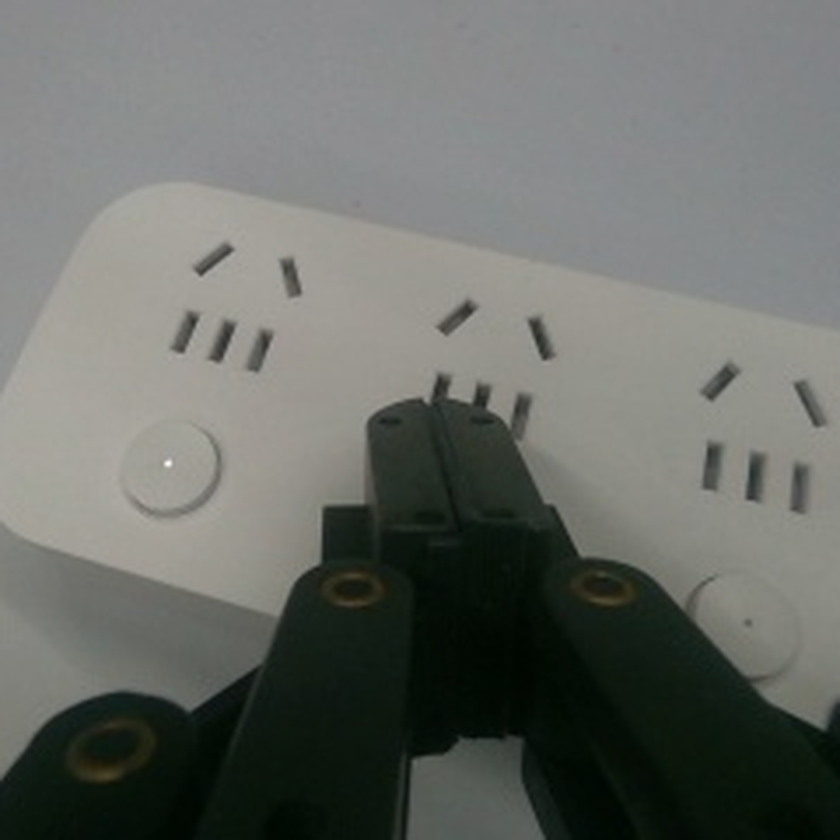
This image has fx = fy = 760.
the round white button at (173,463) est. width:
0.014 m
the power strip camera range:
0.111 m
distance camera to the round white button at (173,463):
0.113 m
